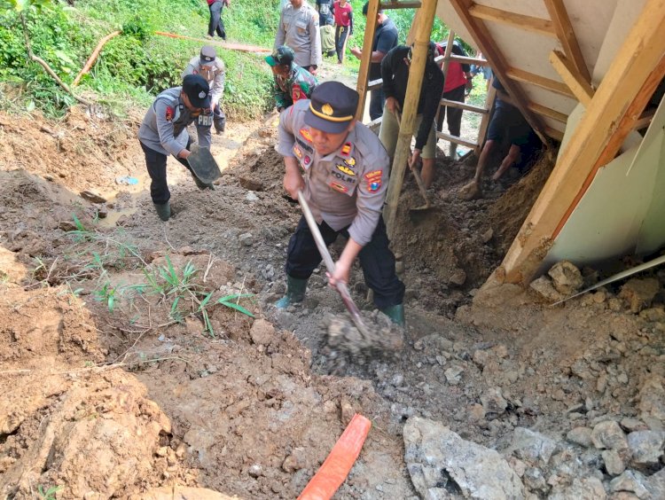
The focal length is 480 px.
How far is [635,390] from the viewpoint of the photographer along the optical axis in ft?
7.94

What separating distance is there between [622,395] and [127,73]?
24.9 ft

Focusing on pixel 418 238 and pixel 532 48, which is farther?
pixel 418 238

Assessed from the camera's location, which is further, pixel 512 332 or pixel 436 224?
pixel 436 224

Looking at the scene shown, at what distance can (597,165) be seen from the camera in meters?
2.61

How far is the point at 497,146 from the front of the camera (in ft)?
18.6

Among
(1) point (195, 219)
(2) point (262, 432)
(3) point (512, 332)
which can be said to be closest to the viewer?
(2) point (262, 432)

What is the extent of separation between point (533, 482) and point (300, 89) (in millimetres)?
4428

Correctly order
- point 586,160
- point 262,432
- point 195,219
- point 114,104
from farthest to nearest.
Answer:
point 114,104 > point 195,219 > point 586,160 > point 262,432

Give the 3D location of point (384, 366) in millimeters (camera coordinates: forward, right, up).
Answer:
(2980, 323, -726)

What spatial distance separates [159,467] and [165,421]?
0.66ft

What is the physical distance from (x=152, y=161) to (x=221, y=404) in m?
3.28

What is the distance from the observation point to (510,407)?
266 cm

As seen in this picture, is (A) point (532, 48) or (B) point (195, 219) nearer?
(A) point (532, 48)

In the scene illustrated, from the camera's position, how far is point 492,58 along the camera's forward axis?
384cm

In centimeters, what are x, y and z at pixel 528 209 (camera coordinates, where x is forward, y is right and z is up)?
(466, 190, 39)

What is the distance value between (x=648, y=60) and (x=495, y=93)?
3.52 metres

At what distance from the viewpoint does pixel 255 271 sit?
409 centimetres

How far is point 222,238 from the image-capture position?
15.0 ft

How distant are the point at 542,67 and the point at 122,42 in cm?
656

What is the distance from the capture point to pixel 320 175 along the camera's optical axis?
2.94m

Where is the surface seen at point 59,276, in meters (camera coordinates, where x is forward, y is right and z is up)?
(3.22, -1.84, -0.18)

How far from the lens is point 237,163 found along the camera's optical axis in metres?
6.48
